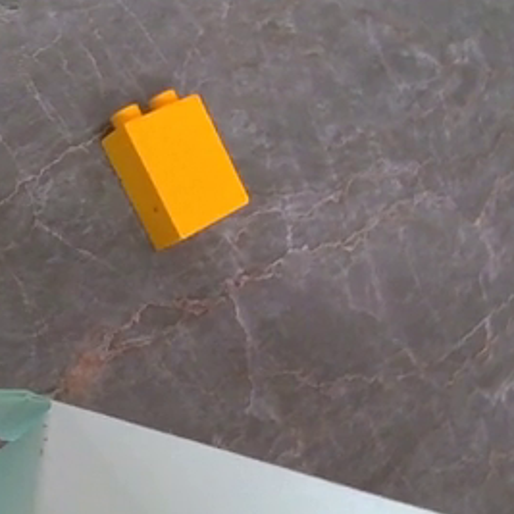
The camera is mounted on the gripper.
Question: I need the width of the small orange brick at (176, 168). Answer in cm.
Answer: Approximately 3.5 centimeters.

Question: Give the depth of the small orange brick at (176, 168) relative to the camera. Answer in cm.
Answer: 23.0 centimeters, roughly.

